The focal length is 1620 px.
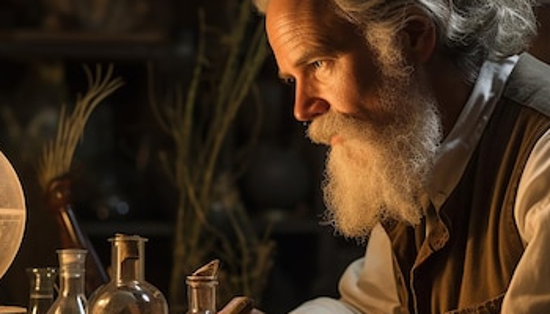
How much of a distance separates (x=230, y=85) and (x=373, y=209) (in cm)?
161

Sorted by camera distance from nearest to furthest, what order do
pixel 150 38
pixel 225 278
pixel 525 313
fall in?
1. pixel 525 313
2. pixel 225 278
3. pixel 150 38

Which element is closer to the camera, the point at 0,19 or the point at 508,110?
the point at 508,110

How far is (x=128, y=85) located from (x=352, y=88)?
8.83ft

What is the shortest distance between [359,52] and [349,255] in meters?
2.42

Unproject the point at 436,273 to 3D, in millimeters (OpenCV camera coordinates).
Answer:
(246, 179, 2477)

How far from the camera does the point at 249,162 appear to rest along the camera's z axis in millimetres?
4821

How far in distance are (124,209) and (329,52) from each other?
8.01 feet

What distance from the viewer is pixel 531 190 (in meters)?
2.26

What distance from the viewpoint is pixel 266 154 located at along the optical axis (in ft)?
16.1

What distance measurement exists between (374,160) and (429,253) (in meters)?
0.18

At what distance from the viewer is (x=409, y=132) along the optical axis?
8.15 feet

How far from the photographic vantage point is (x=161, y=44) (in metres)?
4.83

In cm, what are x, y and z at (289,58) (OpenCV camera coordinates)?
(2, -15, 250)

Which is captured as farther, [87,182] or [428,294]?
[87,182]

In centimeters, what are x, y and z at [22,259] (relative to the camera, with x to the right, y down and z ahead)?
(-46, 19, 294)

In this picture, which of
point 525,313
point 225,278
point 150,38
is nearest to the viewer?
point 525,313

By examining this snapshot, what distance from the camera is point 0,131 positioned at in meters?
4.91

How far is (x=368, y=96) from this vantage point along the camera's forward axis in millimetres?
2507

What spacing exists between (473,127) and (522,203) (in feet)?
0.74

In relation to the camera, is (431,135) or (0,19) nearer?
(431,135)

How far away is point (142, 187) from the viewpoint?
4921 mm

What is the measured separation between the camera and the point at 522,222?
7.49ft
